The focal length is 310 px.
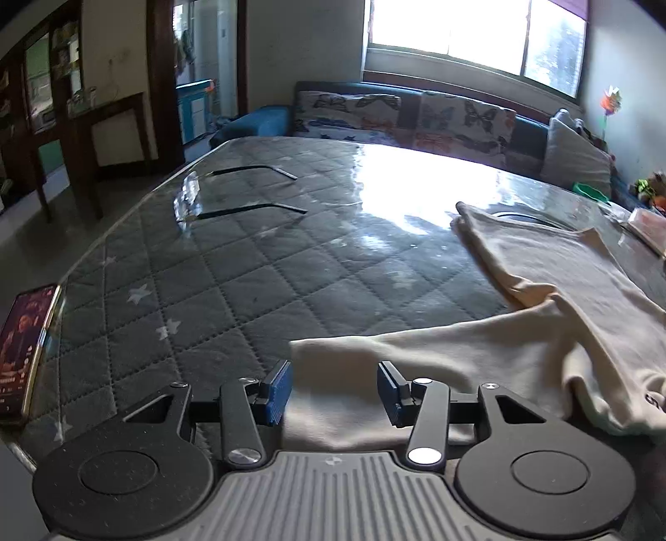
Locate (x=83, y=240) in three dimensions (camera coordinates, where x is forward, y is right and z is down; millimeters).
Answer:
(1523, -1678, -343)

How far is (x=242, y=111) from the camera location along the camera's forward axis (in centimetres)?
184.0

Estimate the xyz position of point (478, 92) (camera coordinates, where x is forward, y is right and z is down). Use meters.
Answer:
(1.721, 1.030, -1.442)

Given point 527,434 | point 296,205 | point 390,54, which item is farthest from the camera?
point 390,54

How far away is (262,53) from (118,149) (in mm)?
1534

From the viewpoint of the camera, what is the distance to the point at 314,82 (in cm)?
161.0

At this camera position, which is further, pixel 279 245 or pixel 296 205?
pixel 296 205

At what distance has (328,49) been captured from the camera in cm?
152.4

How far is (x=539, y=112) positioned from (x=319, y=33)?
5.633 ft

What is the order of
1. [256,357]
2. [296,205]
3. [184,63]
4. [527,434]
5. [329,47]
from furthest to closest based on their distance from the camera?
[184,63] > [329,47] > [296,205] > [256,357] > [527,434]

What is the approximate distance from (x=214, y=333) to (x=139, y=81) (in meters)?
2.655

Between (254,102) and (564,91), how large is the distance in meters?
2.780

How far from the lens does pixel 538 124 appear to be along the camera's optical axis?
4.968 ft

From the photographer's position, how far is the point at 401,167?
1.653ft

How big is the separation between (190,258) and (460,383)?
10.19 inches

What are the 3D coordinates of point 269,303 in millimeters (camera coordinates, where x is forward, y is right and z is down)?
(242, -52, 9)

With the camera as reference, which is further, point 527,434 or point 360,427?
point 360,427

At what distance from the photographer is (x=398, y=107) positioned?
157.3 cm

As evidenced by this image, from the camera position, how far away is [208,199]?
37.4 centimetres

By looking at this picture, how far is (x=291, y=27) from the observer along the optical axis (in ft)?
4.684

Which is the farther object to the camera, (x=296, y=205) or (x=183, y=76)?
(x=183, y=76)

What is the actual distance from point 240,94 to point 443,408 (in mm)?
2308

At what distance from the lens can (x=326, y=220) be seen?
341 mm
